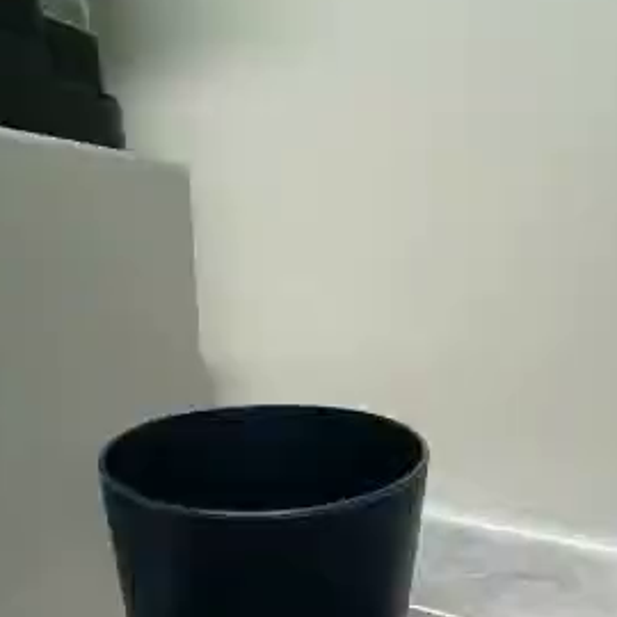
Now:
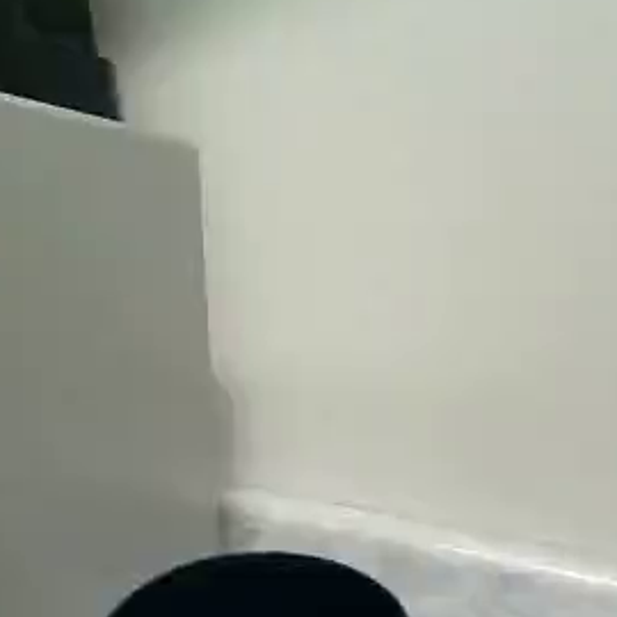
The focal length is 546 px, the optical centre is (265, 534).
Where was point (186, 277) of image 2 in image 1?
[179, 278]
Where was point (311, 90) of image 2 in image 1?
[285, 116]
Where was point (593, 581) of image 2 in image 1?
[524, 535]
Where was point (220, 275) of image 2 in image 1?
[209, 274]
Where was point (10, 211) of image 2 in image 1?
[39, 230]
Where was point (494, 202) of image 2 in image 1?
[438, 214]
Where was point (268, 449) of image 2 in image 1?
hidden
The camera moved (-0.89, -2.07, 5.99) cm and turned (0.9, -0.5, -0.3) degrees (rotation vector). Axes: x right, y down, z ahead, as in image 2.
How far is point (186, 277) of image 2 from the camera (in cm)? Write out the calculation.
In image 1: (179, 278)
Lens distortion: small
Corrected for the turn = (179, 278) rotated by (-0.9, 0.5, 0.3) degrees = (186, 288)
Parallax in y = 288 - 277 = 11 px
Pixels from centre = 288 - 534 = -246 px
Depth = (focal length * move down - pixels from centre * move ahead) / parallax = (546 * (-2.07) - (-246) * 5.99) / 11 = (-1130.22 - (-1473.54)) / 11 = 343.32 / 11 = 31.2 cm
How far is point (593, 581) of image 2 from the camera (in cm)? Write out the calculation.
In image 1: (524, 535)
Lens distortion: small
Corrected for the turn = (524, 535) rotated by (-0.9, 0.5, 0.3) degrees = (530, 545)
Parallax in x = 530 - 593 = -63 px
Pixels from centre = 530 - 265 = 265 px
Depth = (focal length * move right - pixels from centre * move ahead) / parallax = (546 * (-0.89) - 265 * 5.99) / (-63) = (-485.94 - 1587.35) / (-63) = -2073.29 / (-63) = 32.9 cm
